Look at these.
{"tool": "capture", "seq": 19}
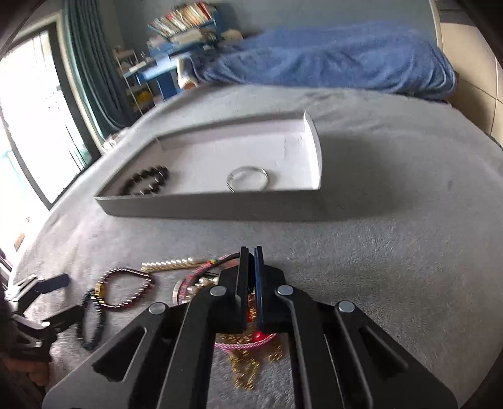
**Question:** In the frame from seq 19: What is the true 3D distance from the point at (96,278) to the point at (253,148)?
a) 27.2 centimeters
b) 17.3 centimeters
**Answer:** a

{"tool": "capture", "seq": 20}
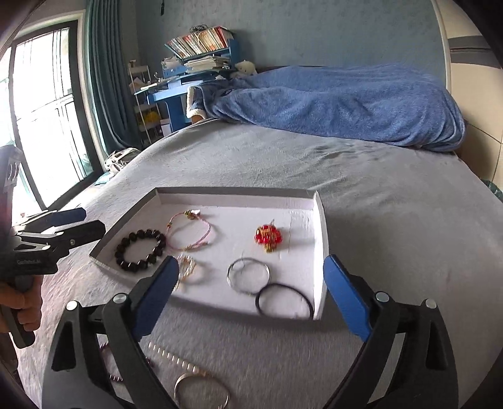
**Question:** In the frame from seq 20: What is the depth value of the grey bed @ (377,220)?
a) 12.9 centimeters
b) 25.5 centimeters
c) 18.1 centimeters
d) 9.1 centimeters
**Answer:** b

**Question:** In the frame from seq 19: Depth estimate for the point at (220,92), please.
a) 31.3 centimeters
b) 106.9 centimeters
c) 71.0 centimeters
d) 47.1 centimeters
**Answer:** c

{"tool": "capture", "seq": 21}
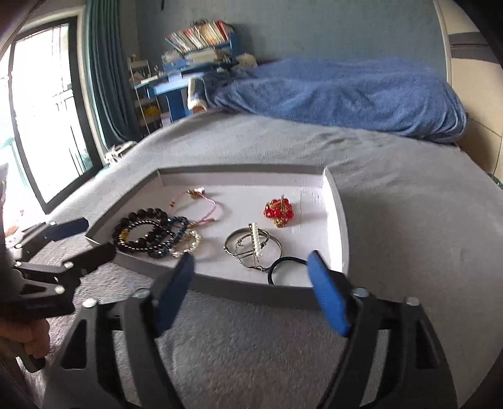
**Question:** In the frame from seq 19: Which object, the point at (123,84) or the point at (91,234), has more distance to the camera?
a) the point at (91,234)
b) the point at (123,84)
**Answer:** b

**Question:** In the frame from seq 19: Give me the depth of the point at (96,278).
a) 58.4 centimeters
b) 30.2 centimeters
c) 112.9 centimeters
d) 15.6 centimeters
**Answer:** d

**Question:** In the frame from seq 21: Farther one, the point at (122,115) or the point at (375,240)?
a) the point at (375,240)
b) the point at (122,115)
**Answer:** b

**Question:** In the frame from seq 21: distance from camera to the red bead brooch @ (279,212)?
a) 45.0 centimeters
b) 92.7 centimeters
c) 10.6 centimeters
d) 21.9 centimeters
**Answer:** d

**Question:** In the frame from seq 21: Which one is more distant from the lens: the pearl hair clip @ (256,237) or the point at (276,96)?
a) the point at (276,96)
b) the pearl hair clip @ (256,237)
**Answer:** a

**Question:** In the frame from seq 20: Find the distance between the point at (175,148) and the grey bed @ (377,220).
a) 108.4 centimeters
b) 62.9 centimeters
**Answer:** b

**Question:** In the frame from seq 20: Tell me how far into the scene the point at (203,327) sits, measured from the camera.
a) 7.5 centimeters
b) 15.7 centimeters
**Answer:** b

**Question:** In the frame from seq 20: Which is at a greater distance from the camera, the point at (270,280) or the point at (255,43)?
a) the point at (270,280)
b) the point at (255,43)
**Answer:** b

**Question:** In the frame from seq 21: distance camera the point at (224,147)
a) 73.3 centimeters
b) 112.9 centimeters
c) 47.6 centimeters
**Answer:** c

